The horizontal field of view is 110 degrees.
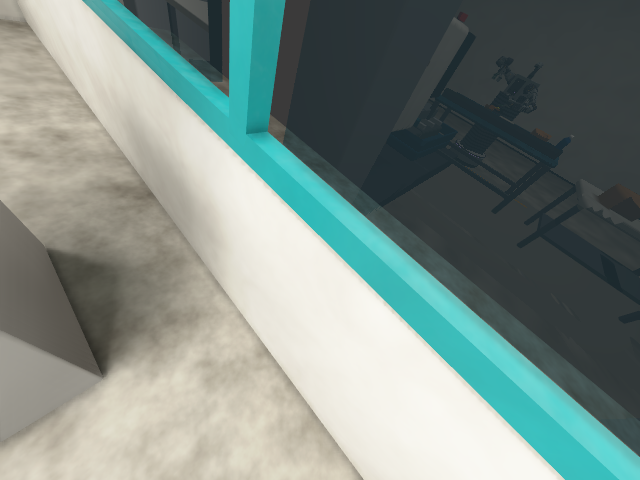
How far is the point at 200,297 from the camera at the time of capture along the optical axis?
130.4 centimetres

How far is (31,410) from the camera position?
78.6 cm

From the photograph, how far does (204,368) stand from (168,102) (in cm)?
116.5

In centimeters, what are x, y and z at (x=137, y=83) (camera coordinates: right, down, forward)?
(-78.5, -67.3, 97.0)

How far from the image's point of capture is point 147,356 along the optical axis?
41.90 inches

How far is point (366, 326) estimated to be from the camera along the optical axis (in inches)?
21.98

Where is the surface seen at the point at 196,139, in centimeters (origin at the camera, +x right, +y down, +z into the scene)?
(-43.4, -35.3, 79.3)

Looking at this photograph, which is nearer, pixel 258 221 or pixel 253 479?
pixel 258 221

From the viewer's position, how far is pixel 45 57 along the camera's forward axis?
233.0 cm

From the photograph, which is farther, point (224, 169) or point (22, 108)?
point (22, 108)

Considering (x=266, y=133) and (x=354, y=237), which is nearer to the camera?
(x=354, y=237)

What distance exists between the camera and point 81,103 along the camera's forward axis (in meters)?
2.050

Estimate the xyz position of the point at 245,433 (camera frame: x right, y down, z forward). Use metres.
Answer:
(-0.330, 0.858, 0.999)

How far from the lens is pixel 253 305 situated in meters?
1.103

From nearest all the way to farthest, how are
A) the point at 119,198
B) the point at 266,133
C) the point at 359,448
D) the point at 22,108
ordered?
the point at 266,133, the point at 359,448, the point at 119,198, the point at 22,108

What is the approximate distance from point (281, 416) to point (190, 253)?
106.7cm

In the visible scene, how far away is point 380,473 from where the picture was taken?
865mm

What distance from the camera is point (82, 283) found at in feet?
3.841

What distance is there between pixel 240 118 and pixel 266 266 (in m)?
0.485

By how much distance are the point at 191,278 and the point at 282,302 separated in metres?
0.810

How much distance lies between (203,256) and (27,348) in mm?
811

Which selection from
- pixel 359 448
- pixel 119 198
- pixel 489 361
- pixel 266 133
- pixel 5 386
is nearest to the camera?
pixel 489 361

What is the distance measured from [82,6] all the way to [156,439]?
6.430 feet
